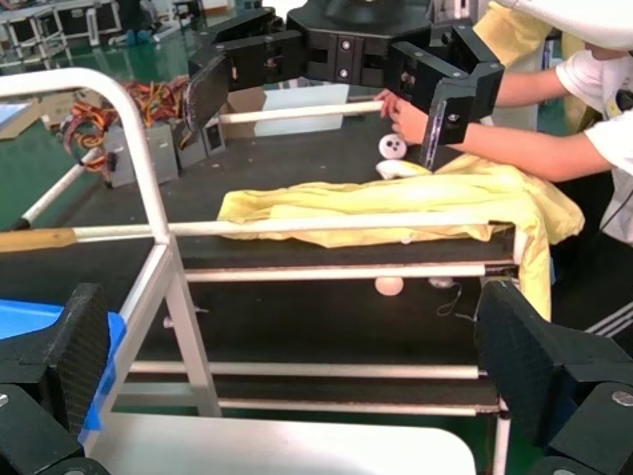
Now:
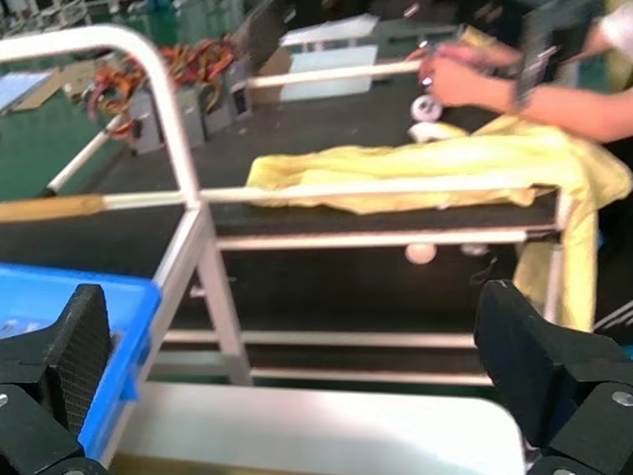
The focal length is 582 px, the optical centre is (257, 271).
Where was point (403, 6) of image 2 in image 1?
[334, 71]
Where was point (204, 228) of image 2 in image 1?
[172, 261]
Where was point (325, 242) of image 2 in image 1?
[294, 275]
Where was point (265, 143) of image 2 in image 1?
[237, 178]
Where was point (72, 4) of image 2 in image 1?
[53, 37]
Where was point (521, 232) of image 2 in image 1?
[481, 267]
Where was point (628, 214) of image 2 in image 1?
[586, 249]
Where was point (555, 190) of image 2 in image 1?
[511, 226]
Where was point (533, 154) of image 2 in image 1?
[491, 192]
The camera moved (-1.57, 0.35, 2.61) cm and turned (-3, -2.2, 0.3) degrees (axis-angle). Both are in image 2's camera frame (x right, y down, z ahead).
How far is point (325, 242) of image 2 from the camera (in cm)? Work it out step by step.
In image 1: (294, 275)
Lens distortion: small
With the camera's turn undone = (294, 275) rotated by (3, 2.2, -0.3) degrees = (316, 244)
Parallax in x = 316 - 325 = -9 px, too small to triangulate
Depth by eye: about 114.4 cm
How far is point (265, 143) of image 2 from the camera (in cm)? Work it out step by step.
In image 1: (237, 178)
Lens distortion: small
With the camera's turn undone = (237, 178) rotated by (3, 2.2, -0.3) degrees = (259, 147)
Parallax in x = 259 - 265 = -6 px, too small to triangulate
Depth by eye: about 148.9 cm
